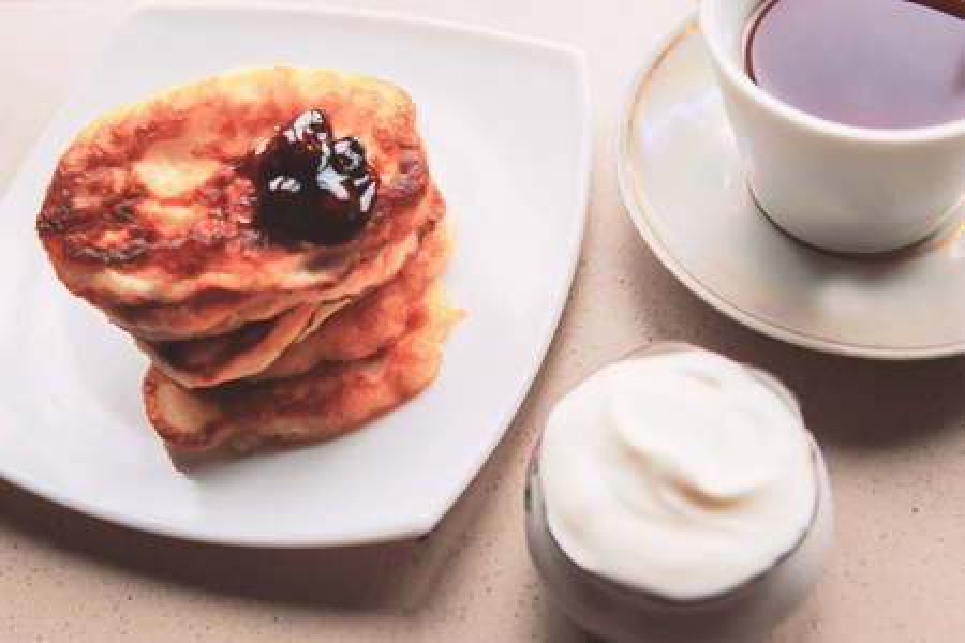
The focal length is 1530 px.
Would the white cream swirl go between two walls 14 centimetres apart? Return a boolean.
true

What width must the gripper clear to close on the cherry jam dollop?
3.4 centimetres

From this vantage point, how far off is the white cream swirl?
34.5 centimetres

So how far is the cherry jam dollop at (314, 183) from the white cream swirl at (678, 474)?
12.7 centimetres

